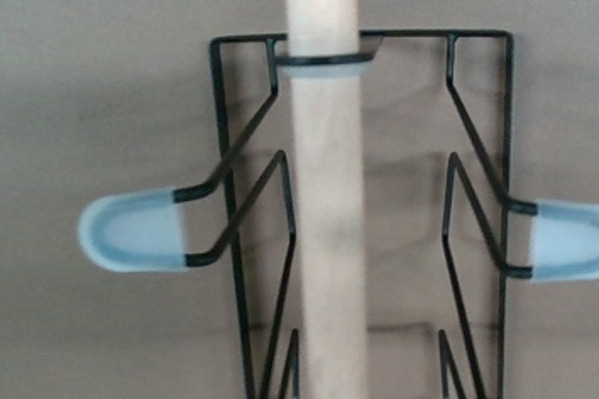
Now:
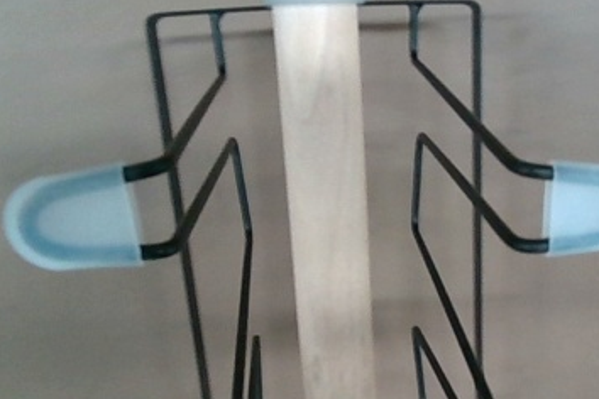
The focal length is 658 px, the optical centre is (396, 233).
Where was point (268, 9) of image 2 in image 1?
out of view
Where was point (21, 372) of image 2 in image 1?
[68, 327]
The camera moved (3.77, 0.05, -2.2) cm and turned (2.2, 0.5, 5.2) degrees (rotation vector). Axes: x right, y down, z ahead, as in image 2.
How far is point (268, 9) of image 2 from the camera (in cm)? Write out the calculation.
In image 1: out of view, so can't triangulate
Estimated depth ≈ 30.3 cm
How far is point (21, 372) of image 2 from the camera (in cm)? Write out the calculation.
In image 1: (68, 327)
Lens distortion: small
Without the rotation = (68, 327) rotated by (-2.2, -0.5, -5.2) degrees = (70, 383)
Shift in x = 70 - 21 = 49 px
Pixels from centre = 70 - 396 = -326 px
Depth = (focal length * move right - pixels from centre * move ahead) / shift = (658 * 3.77 - (-326) * (-2.2)) / 49 = (2480.66 - 717.2) / 49 = 1763.46 / 49 = 36.0 cm
